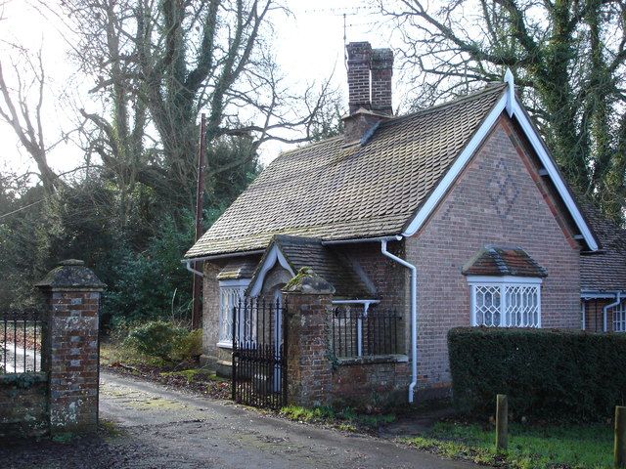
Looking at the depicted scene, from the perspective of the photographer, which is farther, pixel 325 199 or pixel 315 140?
pixel 315 140

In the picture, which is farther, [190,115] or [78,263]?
[190,115]

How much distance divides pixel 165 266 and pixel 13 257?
31.6 feet

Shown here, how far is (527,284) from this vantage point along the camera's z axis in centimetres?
1496

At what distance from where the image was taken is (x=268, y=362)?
40.5 feet

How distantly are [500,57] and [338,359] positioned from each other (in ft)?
58.5

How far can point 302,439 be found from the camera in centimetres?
973

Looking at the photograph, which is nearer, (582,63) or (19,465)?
(19,465)

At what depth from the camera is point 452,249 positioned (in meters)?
14.3

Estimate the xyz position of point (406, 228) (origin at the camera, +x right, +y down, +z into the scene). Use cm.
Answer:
(180, -12, 1305)

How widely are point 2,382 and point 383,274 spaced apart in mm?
7518

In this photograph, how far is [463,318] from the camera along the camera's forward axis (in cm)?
1426

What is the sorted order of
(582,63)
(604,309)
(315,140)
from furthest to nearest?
(315,140) > (582,63) > (604,309)

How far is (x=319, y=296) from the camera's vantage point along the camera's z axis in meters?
11.7

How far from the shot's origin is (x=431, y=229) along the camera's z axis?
1391cm

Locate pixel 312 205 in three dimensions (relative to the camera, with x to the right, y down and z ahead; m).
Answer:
(-0.01, -0.72, 16.92)

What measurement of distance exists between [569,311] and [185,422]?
1017cm

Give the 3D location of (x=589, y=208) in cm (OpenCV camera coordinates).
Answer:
(883, -83, 2166)

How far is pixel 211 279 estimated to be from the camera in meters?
19.5

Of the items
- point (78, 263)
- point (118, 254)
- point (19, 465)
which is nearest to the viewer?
point (19, 465)

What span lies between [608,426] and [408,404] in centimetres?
356

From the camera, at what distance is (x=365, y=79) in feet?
61.9

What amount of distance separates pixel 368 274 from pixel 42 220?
72.7ft
